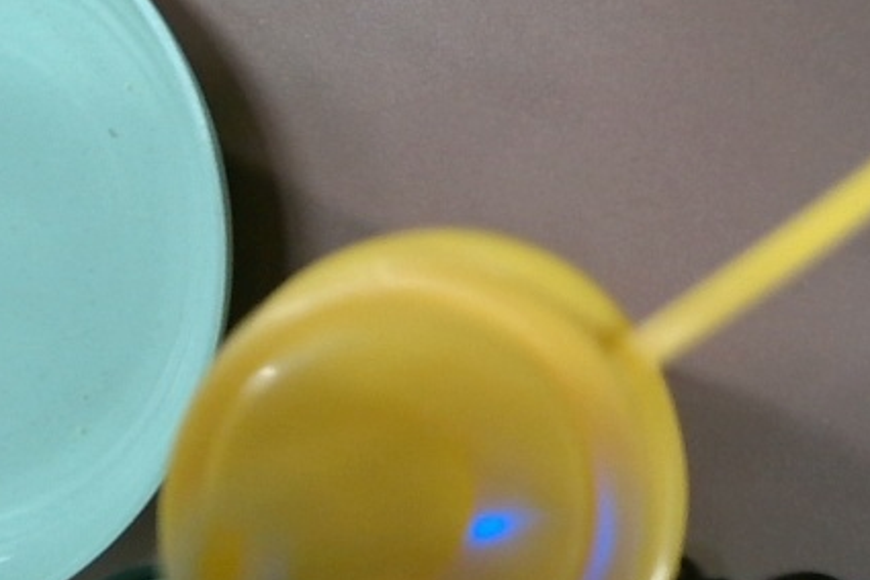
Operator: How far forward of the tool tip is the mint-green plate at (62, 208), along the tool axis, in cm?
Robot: About 5.7 cm, forward only.
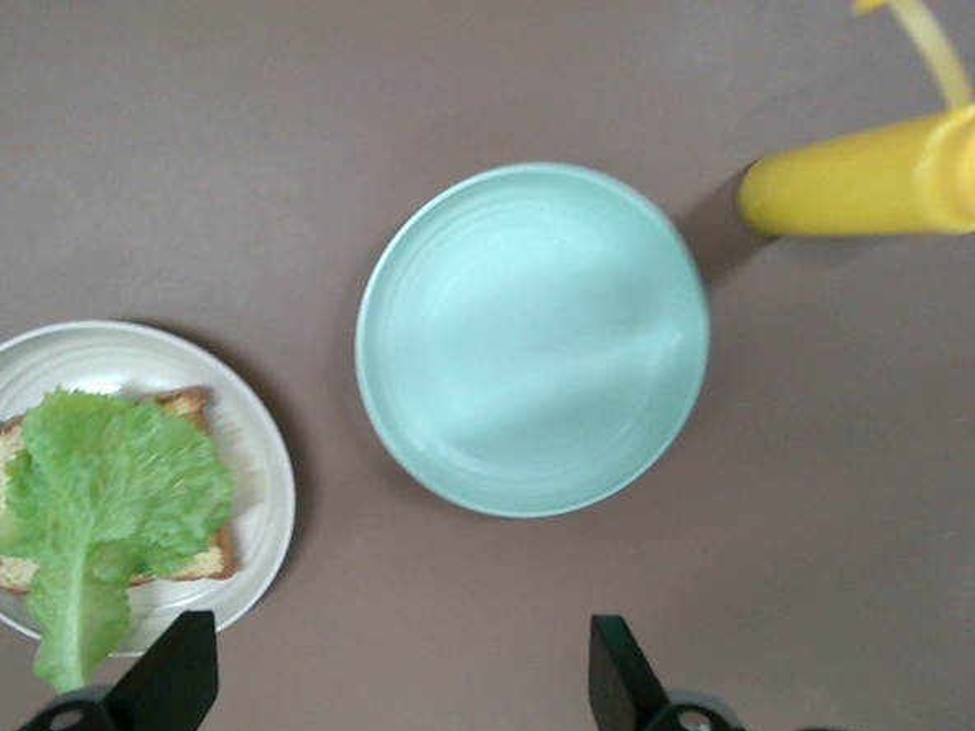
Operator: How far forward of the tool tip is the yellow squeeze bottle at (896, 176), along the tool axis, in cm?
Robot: About 10.5 cm, forward only.
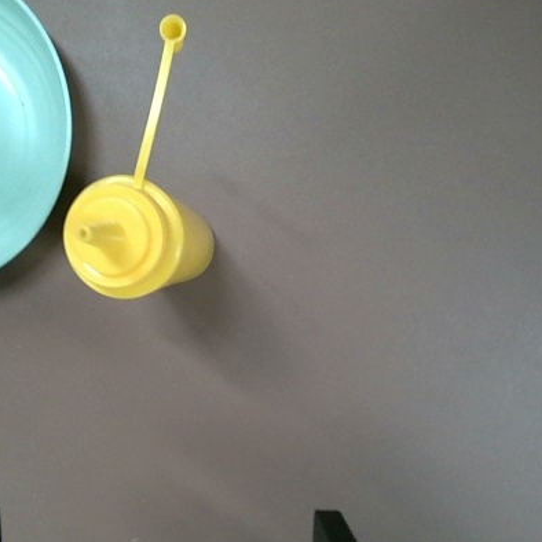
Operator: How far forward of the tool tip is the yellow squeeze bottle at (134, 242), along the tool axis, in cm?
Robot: About 3.8 cm, forward only.
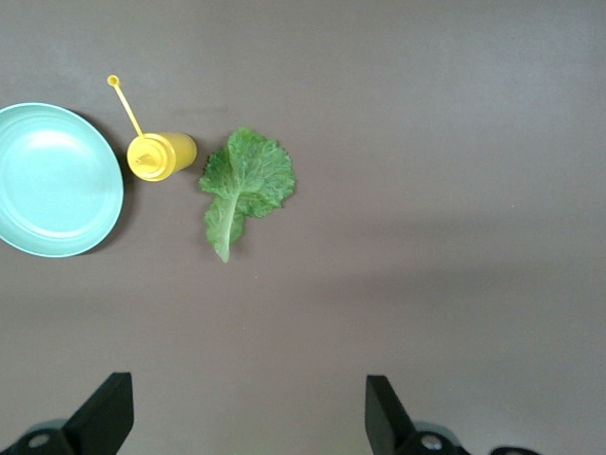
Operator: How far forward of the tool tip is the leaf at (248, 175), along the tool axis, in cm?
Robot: About 37.2 cm, forward only.
